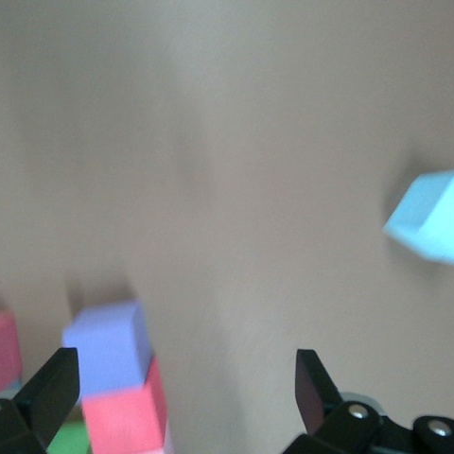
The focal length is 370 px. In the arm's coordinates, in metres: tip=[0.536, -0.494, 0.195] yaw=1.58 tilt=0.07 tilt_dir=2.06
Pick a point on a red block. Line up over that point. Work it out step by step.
Red block: pixel (126, 421)
Going straight down, the gripper lands at: (187, 282)
Error right in the picture ≈ -0.053 m
Error up in the picture ≈ -0.101 m
Picture right, in the arm's axes = (cos(yaw), sin(yaw)) = (cos(1.58), sin(1.58)) = (-0.009, 1.000)
Picture up, in the arm's axes = (-sin(yaw), cos(yaw)) = (-1.000, -0.009)
Move = error right × picture right + error up × picture up = -0.053 × (-0.009, 1.000) + (-0.101) × (-1.000, -0.009) = (0.101, -0.052) m
Goal = tip + move = (0.536, -0.494) + (0.101, -0.052) = (0.637, -0.546) m
Distance to move = √(0.101² + (-0.052)²) = 0.114 m
Lined up before moving (within 0.02 m)? 0.114 ≥ 0.02, so no
